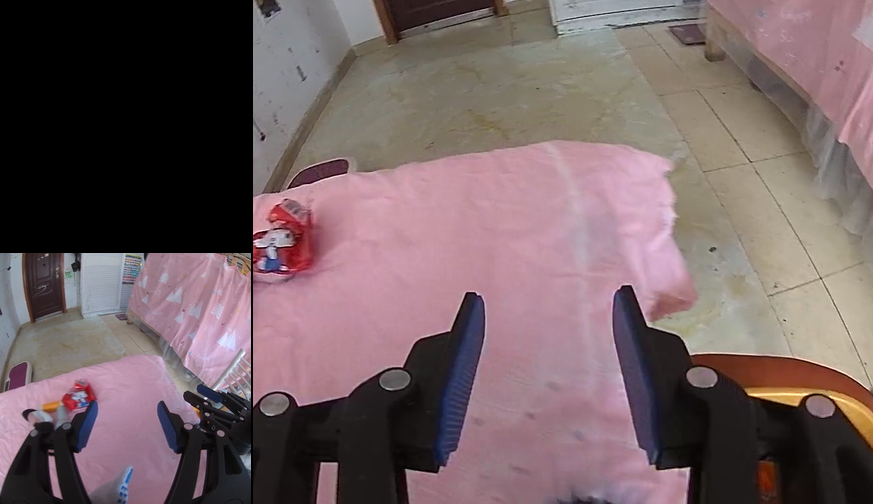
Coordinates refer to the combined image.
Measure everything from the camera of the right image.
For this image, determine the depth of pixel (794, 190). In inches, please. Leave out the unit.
47
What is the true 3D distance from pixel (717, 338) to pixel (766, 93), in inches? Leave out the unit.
41
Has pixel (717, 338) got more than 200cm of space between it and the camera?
no
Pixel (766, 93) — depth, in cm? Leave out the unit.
140
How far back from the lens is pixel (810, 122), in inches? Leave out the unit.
43
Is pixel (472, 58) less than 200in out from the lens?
yes
